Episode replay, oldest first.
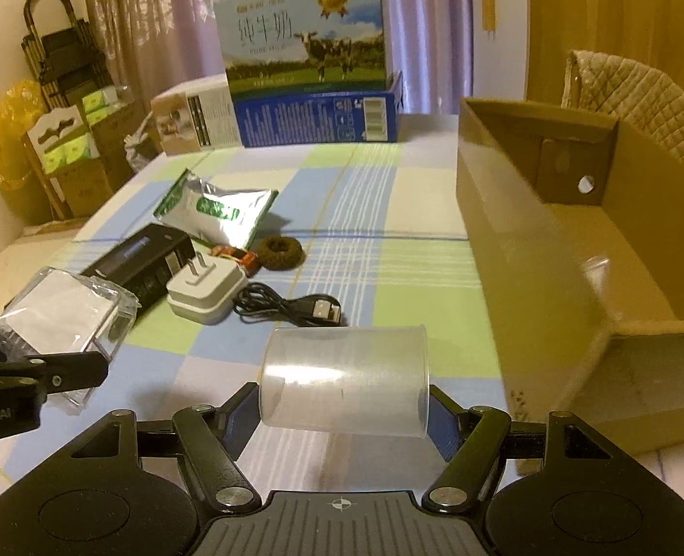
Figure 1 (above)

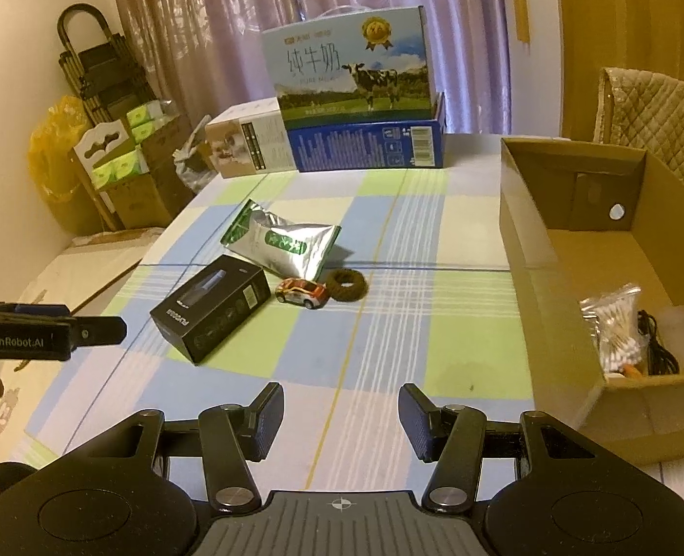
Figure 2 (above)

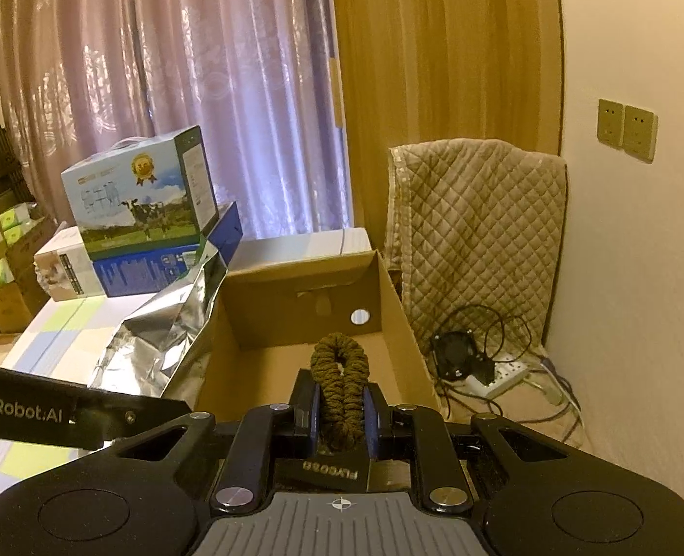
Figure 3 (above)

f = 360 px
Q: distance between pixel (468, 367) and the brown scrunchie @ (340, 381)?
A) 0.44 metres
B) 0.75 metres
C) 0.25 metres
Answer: B
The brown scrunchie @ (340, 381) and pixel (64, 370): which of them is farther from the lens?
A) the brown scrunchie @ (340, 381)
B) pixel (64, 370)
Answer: B
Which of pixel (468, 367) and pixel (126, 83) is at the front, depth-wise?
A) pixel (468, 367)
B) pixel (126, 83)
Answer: A
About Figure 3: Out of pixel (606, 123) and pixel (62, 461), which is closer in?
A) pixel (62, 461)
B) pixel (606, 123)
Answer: A
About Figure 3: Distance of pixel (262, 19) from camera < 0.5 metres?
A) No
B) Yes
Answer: A
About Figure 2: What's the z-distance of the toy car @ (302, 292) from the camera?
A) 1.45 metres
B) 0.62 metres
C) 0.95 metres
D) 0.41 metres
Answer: D
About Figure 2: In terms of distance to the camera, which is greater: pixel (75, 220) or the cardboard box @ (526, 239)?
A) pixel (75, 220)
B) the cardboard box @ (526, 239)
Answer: A
